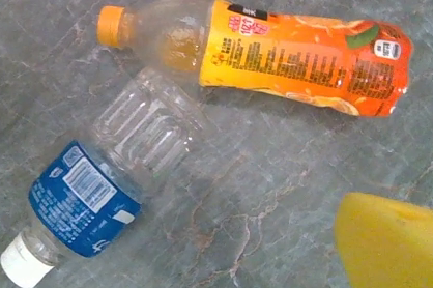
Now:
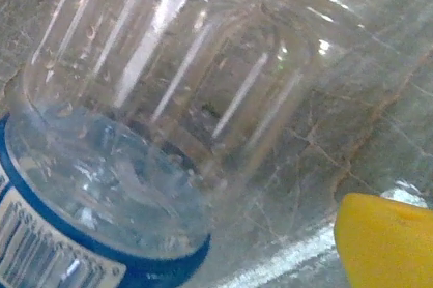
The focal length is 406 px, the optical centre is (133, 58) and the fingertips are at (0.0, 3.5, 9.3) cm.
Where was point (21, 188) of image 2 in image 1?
[87, 157]
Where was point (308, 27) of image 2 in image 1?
[189, 128]
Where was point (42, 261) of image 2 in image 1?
[89, 182]
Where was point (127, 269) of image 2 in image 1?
[117, 191]
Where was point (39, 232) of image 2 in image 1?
[92, 171]
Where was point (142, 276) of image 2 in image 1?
[121, 195]
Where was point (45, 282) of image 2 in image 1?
[88, 189]
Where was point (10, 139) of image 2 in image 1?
[82, 144]
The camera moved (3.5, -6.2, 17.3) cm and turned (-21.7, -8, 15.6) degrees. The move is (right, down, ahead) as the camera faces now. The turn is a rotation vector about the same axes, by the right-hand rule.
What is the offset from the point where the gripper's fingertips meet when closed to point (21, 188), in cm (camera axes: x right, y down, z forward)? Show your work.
In image 1: (87, 157)
Lens distortion: small
With the camera's turn undone = (87, 157) rotated by (21.7, 8, -15.6) degrees = (151, 3)
Parallax in y = 3 - 188 = -185 px
Pixels from centre = 3 - 58 = -55 px
Depth = (focal length × move down - pixels from centre × move ahead) / parallax = (406 × (-6.2) - (-55) × 17.3) / (-185) = (-2517.2 - (-951.5)) / (-185) = -1565.7 / (-185) = 8.5 cm
Right of the camera = (x - centre x) × depth / focal length = (21 - 133) × 8.5 / 406 = -2.3 cm
Down from the camera = (y - centre y) × depth / focal length = (188 - 58) × 8.5 / 406 = 2.7 cm
Offset = (right, down, depth) - fingertips = (-2.3, 2.7, 8.5) - (0.0, 3.5, 9.3) = (-2.3, -0.8, -0.8) cm
Would closing now pinch that exact spot? maybe
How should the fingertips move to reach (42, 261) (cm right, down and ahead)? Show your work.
In image 1: (89, 182)
Lens distortion: small
With the camera's turn undone = (89, 182) rotated by (21.7, 8, -15.6) degrees = (159, 25)
Parallax in y = 25 - 261 = -236 px
Pixels from centre = 25 - 58 = -33 px
Depth = (focal length × move down - pixels from centre × move ahead) / parallax = (406 × (-6.2) - (-33) × 17.3) / (-236) = (-2517.2 - (-570.9)) / (-236) = -1946.3 / (-236) = 8.2 cm
Right of the camera = (x - centre x) × depth / focal length = (42 - 133) × 8.2 / 406 = -1.8 cm
Down from the camera = (y - centre y) × depth / focal length = (261 - 58) × 8.2 / 406 = 4.1 cm
Offset = (right, down, depth) - fingertips = (-1.8, 4.1, 8.2) - (0.0, 3.5, 9.3) = (-1.8, 0.6, -1.1) cm
Would closing now pinch that exact spot? yes
